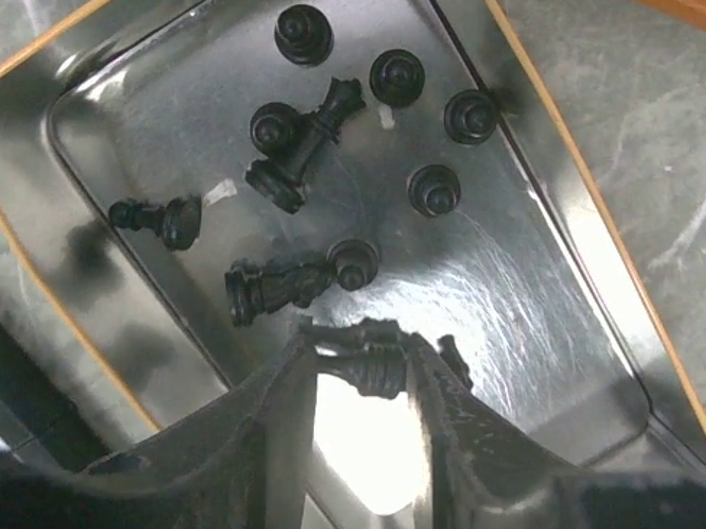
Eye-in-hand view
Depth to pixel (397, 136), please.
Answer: 18.5cm
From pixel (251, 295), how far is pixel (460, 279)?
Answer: 6.5cm
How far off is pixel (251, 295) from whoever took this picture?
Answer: 19.0cm
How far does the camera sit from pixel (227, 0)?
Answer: 17.4cm
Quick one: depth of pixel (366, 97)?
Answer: 18.2cm
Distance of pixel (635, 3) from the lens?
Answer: 18.2cm
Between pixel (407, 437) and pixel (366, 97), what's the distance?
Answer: 11.1cm
